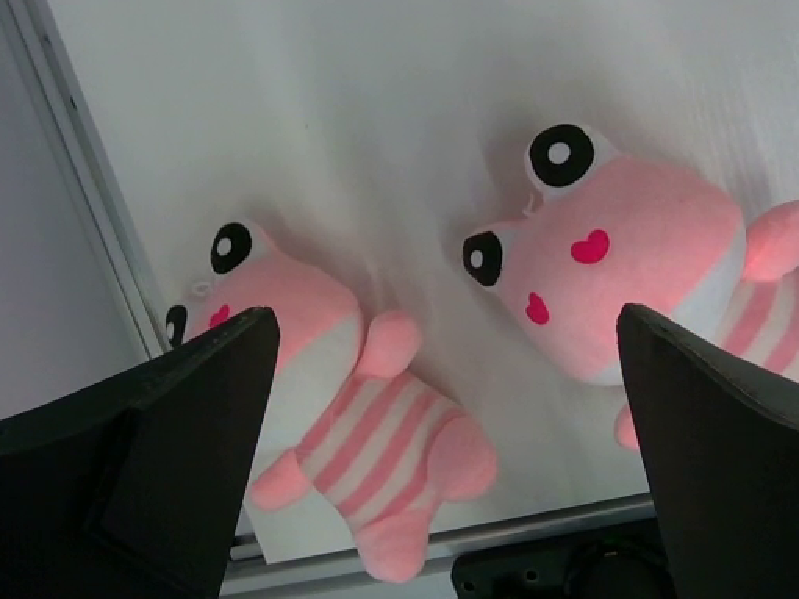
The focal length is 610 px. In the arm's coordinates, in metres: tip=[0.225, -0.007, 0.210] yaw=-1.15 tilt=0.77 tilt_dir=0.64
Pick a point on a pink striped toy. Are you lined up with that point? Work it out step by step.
Pink striped toy: at (358, 430)
Where the gripper would land if lowered vertically: (513, 248)
Offset right in the picture ≈ -0.076 m
Offset up in the picture ≈ -0.094 m
Picture right, in the arm's axes = (cos(yaw), sin(yaw)) = (cos(-1.15), sin(-1.15)) = (0.408, -0.913)
Picture up, in the arm's axes = (-sin(yaw), cos(yaw)) = (0.913, 0.408)
Move = offset right × picture right + offset up × picture up = -0.076 × (0.408, -0.913) + (-0.094) × (0.913, 0.408) = (-0.117, 0.031) m
New position = tip + move = (0.225, -0.007) + (-0.117, 0.031) = (0.108, 0.024) m
Length of the move = √((-0.117)² + 0.031²) = 0.121 m
Lined up (within 0.02 m)? 0.121 ≥ 0.02, so no
